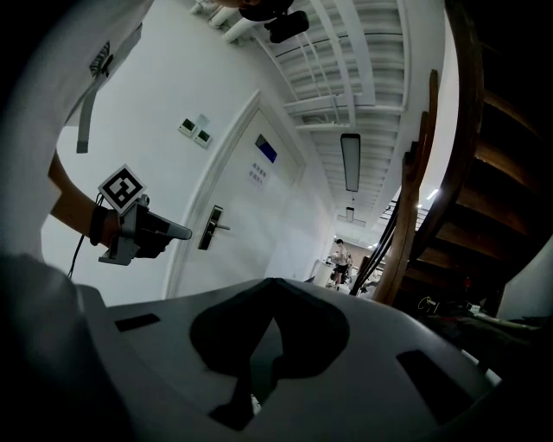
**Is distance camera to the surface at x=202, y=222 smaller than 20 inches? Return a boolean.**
False

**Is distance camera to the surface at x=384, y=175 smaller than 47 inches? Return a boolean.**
False

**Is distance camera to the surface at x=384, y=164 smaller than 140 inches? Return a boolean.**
True

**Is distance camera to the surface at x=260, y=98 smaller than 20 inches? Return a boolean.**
False

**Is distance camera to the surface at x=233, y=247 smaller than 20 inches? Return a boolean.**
False

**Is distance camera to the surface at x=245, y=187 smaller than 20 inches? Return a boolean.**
False

